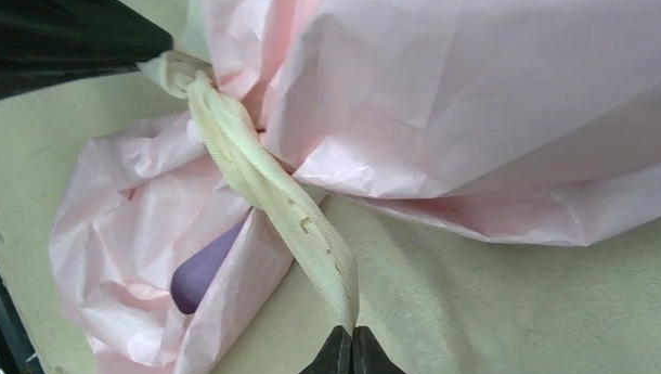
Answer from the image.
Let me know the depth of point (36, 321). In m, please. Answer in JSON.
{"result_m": 0.314}
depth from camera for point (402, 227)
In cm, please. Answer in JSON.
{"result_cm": 19.0}
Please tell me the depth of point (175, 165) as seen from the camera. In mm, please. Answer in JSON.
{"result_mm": 186}
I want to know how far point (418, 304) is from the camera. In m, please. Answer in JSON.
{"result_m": 0.187}
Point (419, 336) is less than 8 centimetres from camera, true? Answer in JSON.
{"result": false}
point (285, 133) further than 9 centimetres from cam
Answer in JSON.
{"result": true}
